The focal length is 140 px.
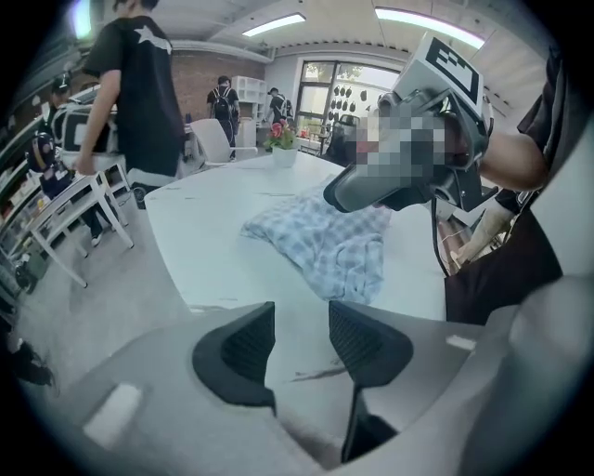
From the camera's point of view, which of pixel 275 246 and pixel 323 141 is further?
pixel 323 141

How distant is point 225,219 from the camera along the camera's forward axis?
0.239m

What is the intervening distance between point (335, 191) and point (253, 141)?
13.826 ft

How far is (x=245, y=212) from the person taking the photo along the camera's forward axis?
0.261 meters

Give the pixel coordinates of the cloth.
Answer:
(325, 237)

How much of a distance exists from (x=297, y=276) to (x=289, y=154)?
42.0cm

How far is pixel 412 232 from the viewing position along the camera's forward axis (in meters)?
0.303

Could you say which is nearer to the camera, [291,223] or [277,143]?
[291,223]

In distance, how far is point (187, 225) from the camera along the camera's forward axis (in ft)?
0.700

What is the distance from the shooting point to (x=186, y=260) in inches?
6.51

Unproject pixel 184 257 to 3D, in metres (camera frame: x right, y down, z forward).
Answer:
(-0.168, 0.037, 0.167)

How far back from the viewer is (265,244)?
0.693 ft

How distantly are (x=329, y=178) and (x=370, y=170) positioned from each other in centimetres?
38.6

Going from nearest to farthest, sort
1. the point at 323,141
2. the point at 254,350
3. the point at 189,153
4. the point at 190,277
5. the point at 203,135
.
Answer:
the point at 254,350 → the point at 190,277 → the point at 203,135 → the point at 323,141 → the point at 189,153

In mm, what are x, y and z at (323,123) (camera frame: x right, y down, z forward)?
(611, -2865, 3093)

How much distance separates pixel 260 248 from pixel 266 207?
0.107 metres

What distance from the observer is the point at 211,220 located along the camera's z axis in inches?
9.11

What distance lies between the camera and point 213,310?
130mm
